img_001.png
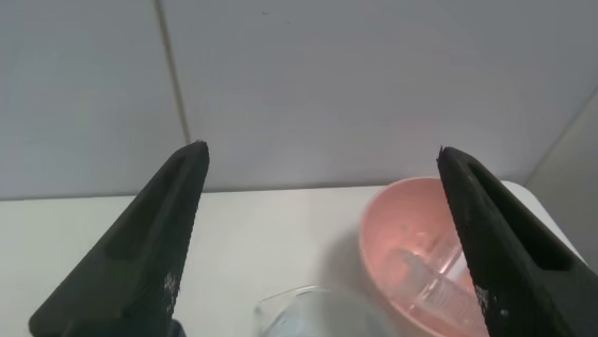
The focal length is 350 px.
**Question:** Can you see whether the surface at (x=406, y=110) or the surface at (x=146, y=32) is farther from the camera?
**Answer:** The surface at (x=406, y=110)

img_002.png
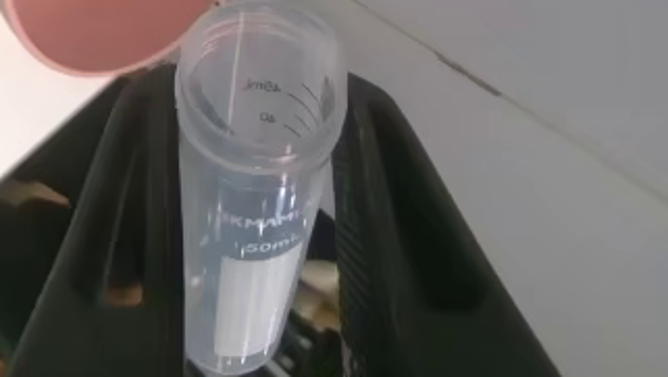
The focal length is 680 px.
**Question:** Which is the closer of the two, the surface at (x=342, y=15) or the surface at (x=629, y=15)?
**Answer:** The surface at (x=629, y=15)

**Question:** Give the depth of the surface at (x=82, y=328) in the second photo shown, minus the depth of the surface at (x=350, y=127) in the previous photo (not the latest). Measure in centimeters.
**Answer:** -27.1 cm

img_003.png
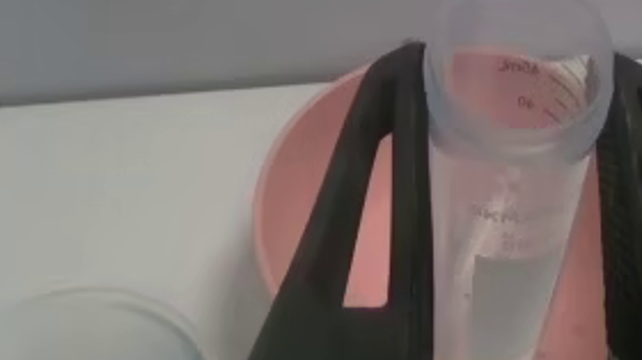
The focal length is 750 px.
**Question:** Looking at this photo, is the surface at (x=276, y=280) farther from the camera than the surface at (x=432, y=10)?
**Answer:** No

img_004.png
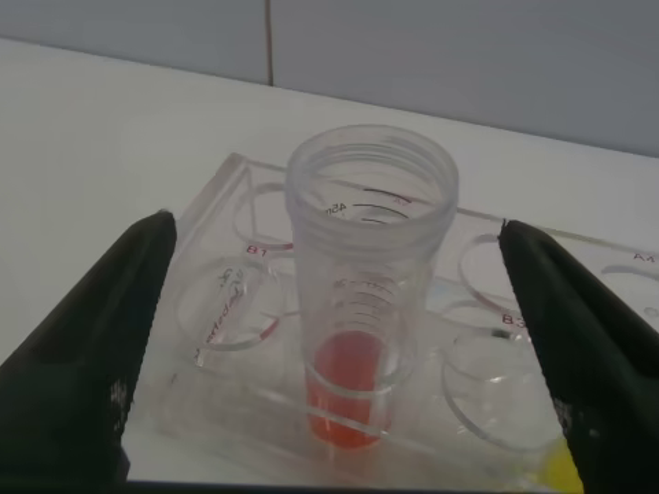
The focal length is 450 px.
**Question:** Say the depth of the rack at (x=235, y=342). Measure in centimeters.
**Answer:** Around 18.8 cm

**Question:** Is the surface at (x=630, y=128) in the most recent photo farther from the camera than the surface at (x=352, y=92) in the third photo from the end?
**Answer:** Yes

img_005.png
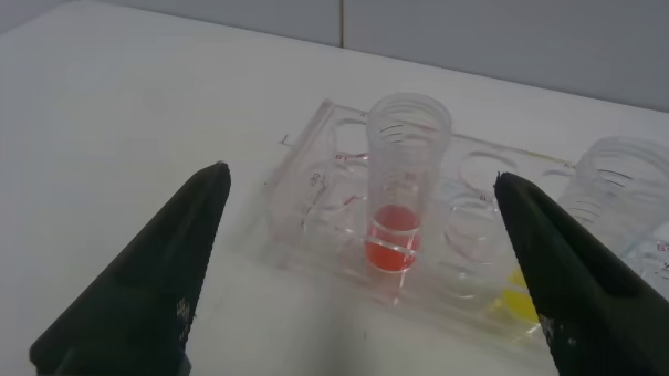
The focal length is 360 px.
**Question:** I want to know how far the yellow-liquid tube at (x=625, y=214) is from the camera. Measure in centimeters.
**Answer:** Around 11.7 cm

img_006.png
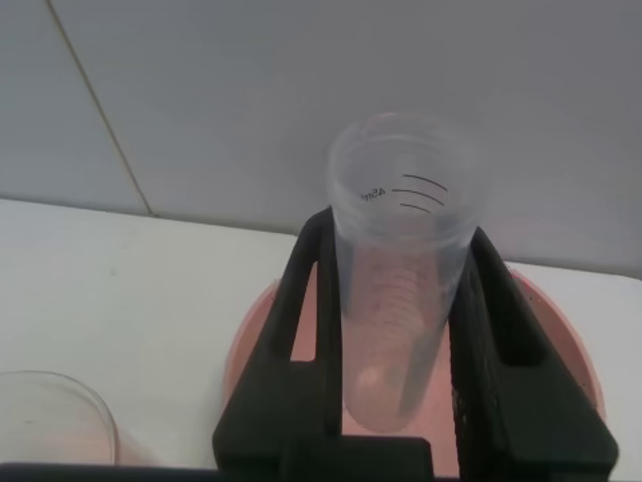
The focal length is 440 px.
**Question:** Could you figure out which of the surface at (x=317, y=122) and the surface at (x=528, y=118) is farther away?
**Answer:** The surface at (x=317, y=122)

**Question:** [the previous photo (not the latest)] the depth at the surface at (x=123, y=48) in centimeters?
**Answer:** Around 40.1 cm

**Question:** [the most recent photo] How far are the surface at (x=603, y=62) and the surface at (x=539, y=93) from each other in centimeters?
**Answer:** Around 3.1 cm

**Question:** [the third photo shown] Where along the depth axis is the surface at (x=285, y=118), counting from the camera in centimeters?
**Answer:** Around 38.5 cm

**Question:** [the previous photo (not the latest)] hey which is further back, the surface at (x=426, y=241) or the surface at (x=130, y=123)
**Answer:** The surface at (x=130, y=123)

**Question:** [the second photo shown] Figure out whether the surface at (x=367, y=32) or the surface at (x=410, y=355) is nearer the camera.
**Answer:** The surface at (x=410, y=355)

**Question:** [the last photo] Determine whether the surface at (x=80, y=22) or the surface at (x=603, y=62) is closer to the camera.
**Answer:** The surface at (x=603, y=62)

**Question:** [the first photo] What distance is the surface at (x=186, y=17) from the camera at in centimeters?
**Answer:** Around 25.7 cm

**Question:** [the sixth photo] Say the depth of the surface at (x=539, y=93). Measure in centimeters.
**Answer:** Around 21.5 cm

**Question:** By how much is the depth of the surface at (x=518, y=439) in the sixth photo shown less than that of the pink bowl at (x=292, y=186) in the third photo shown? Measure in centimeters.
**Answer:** 22.1 cm

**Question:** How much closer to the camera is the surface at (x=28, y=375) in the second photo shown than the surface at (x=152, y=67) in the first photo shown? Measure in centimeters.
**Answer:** 21.2 cm

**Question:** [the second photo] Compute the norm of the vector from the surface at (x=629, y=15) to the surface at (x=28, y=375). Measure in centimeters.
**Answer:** Around 32.6 cm

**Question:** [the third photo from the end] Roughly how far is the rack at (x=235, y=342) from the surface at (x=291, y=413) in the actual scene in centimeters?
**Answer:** Around 4.0 cm

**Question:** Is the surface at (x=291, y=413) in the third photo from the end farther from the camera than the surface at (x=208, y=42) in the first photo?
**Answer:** No

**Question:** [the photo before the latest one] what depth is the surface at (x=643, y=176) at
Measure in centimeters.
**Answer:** Around 11.7 cm

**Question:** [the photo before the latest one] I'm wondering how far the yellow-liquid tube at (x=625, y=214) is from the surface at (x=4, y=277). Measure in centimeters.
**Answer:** Around 32.8 cm

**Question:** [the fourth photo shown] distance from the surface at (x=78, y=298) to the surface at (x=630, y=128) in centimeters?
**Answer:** Around 32.9 cm

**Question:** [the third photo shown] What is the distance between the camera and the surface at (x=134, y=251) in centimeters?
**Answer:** Around 34.5 cm

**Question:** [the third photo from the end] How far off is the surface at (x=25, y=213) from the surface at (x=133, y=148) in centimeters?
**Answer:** Around 7.6 cm

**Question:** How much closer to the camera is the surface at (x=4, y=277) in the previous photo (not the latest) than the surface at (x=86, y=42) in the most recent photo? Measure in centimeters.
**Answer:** 3.5 cm

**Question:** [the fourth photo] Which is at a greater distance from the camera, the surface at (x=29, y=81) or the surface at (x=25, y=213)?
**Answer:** The surface at (x=29, y=81)

